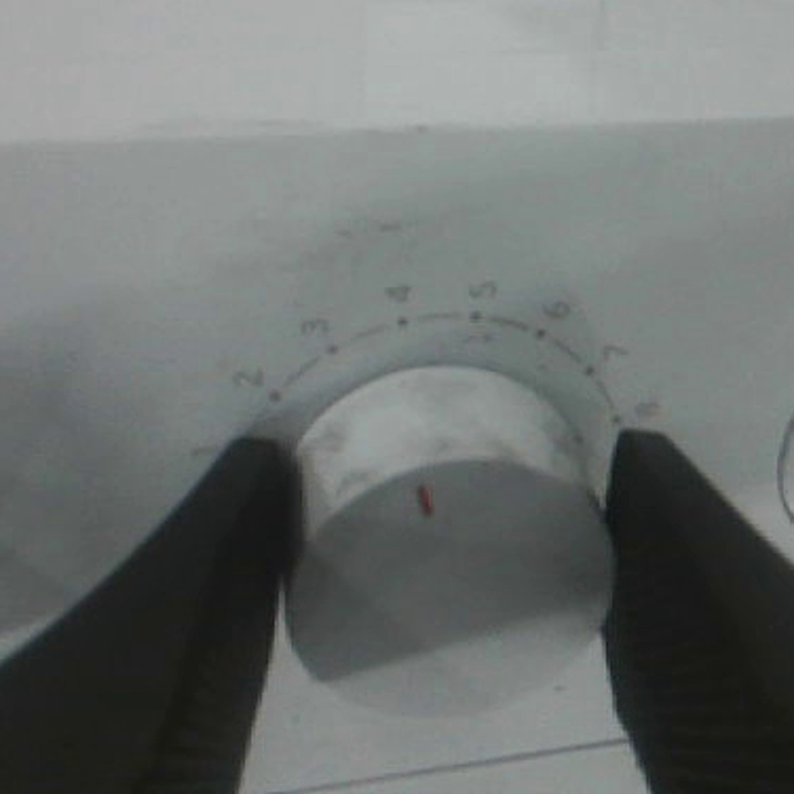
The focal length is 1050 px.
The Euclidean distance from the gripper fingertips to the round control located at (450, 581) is 1.3cm.
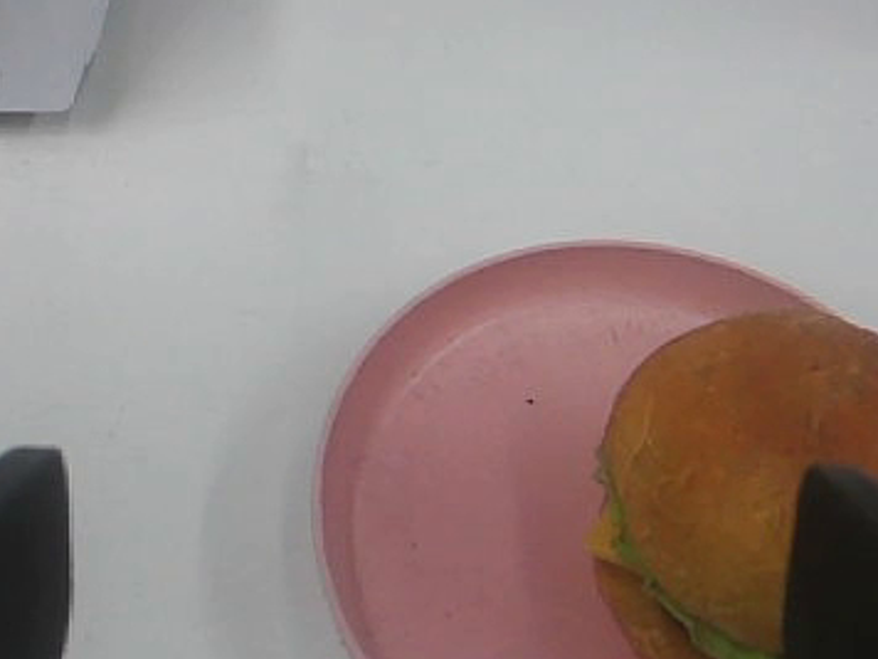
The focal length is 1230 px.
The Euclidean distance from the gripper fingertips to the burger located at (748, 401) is 20.8cm.
